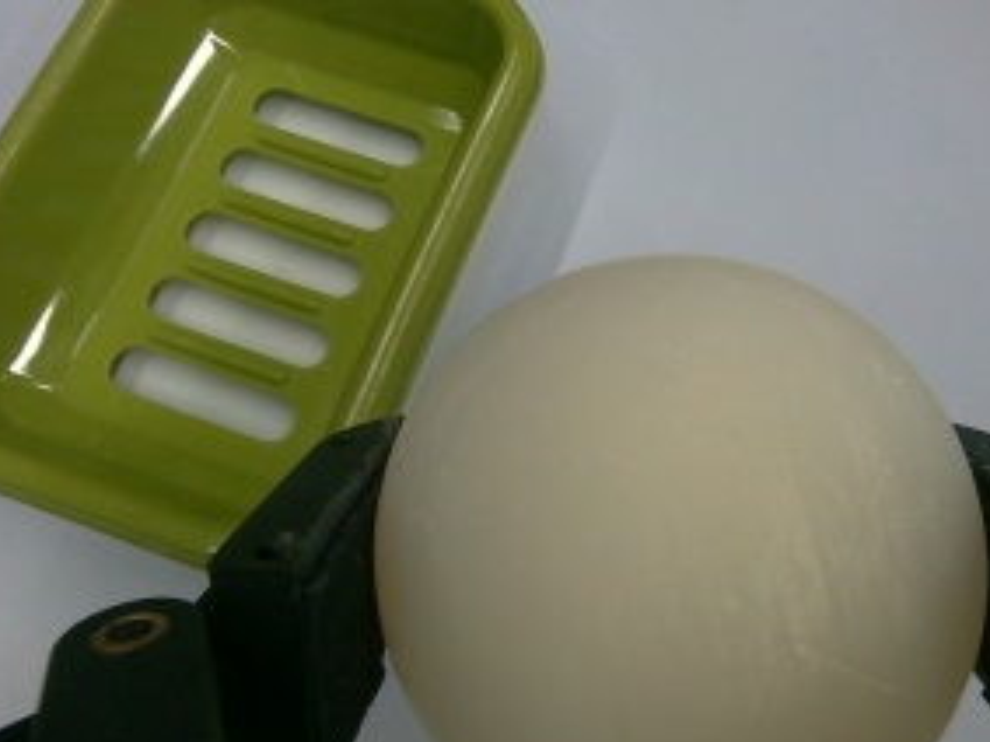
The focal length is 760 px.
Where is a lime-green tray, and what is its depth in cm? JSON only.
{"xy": [169, 302], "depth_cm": 17.0}
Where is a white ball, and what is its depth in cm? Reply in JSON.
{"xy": [683, 544], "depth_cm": 7.1}
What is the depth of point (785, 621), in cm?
7.0
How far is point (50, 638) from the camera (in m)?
0.157
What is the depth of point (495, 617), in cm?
7.3
